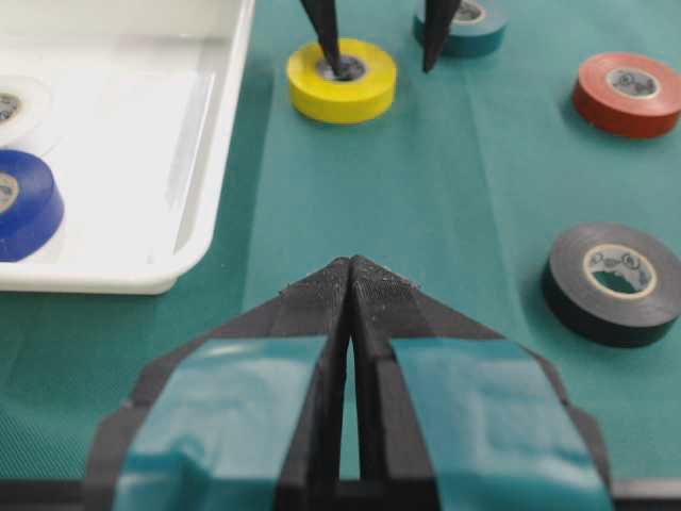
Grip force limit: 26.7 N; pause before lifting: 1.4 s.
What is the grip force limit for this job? The grip force limit is 26.7 N.
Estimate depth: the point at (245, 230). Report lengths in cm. 38.1 cm.
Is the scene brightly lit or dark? The scene is brightly lit.
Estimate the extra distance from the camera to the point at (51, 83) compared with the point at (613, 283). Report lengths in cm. 11.9 cm.
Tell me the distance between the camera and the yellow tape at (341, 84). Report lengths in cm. 44.3 cm.
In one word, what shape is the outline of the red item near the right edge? Round
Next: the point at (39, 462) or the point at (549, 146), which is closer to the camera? The point at (39, 462).
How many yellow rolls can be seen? There is one yellow roll.
